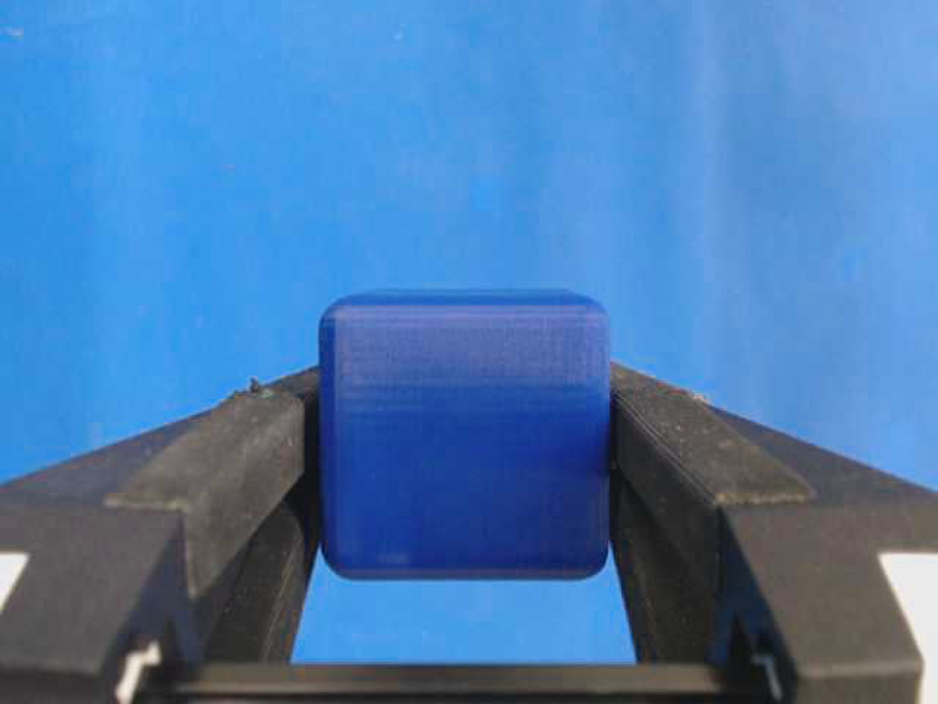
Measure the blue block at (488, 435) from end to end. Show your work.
Actual span ≈ 4.2 cm
Edge pixels: (320, 435), (608, 435)
Apparent span = 608 - 320 = 288 px
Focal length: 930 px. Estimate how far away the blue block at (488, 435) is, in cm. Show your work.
Depth = focal length * actual span / apparent span = 930 * 4.2 / 288 = 13.6 cm
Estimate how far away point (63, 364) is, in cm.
34.8
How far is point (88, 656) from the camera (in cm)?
8.6
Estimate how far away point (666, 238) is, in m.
0.351
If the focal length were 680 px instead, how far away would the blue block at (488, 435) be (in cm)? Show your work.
Depth = focal length * actual span / apparent span = 680 * 4.2 / 288 = 9.9 cm
